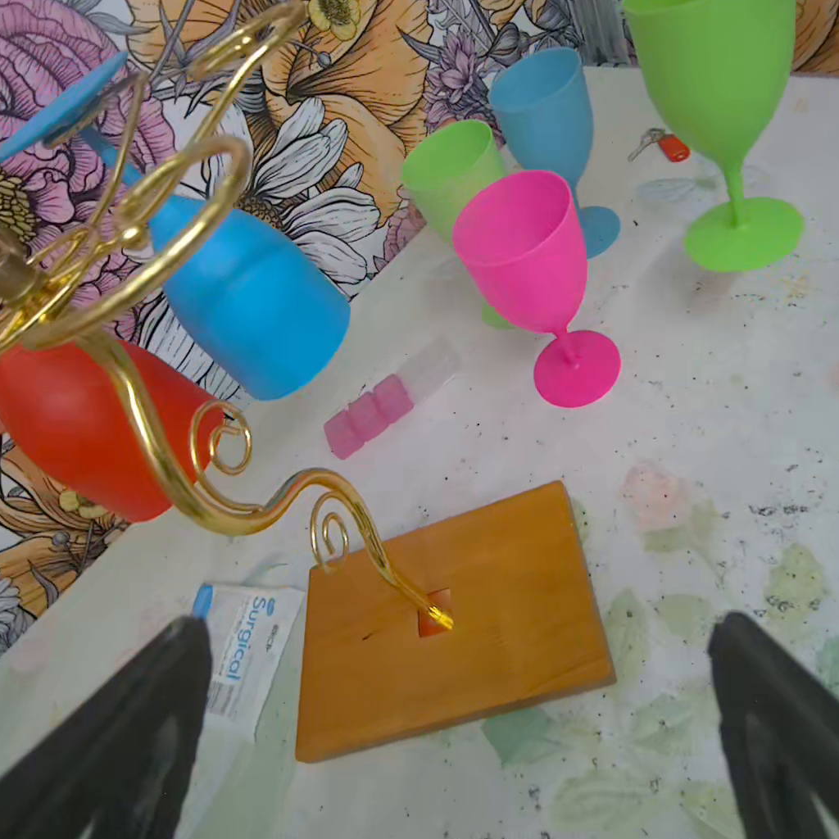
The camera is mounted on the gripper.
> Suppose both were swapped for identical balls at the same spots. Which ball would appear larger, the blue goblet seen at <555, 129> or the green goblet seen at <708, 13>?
The green goblet.
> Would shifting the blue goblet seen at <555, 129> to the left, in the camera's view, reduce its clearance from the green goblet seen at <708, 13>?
No.
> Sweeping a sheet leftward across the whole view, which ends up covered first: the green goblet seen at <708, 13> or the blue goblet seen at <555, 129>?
The green goblet.
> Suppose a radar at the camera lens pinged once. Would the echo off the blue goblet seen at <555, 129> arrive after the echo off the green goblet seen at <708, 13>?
Yes.
